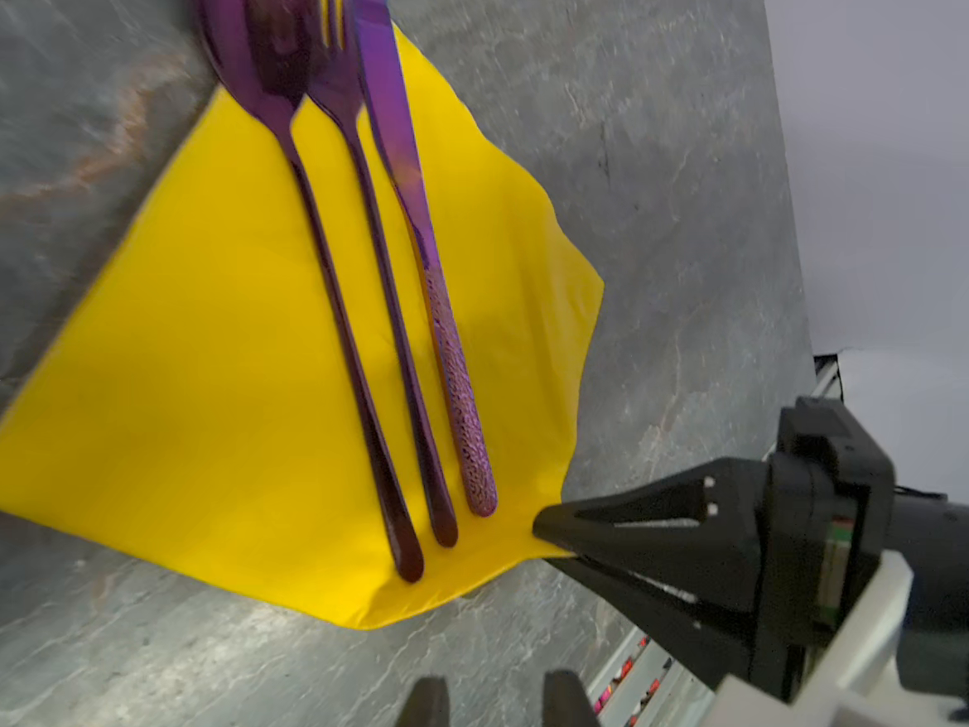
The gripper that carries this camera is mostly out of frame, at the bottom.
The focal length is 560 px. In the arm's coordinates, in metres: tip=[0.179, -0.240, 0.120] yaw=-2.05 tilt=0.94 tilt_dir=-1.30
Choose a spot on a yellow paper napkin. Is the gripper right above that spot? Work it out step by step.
Yellow paper napkin: pixel (214, 384)
Spot straight below the gripper: (226, 604)
Gap right in the picture ~ -0.008 m
Gap up in the picture ~ 0.061 m
Picture right, in the arm's axes = (cos(yaw), sin(yaw)) = (cos(-2.05), sin(-2.05)) = (-0.461, -0.887)
Picture up, in the arm's axes = (-sin(yaw), cos(yaw)) = (0.887, -0.461)
Move = gap right * picture right + gap up * picture up = -0.008 * (-0.461, -0.887) + 0.061 * (0.887, -0.461) = (0.058, -0.021) m
Target = tip + move = (0.179, -0.240) + (0.058, -0.021) = (0.237, -0.261) m
Length of the move = sqrt(0.058**2 + (-0.021)**2) = 0.062 m
Lined up (within 0.02 m)? 0.062 >= 0.02, so no
